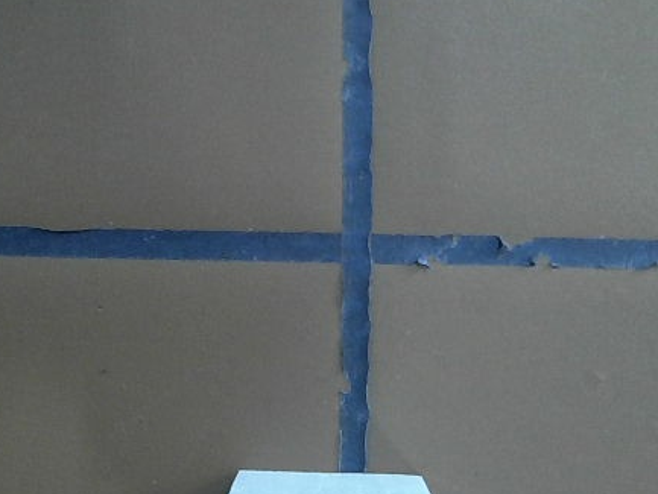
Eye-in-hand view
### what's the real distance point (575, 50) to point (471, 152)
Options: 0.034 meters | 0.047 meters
0.047 meters

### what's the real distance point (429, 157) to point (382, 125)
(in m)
0.018 meters

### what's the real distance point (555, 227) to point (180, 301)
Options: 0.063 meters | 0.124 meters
0.124 meters

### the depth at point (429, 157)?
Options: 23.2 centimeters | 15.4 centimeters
23.2 centimeters

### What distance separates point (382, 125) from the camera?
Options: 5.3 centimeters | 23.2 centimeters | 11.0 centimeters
23.2 centimeters

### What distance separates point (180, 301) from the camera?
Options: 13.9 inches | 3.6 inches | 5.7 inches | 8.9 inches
8.9 inches

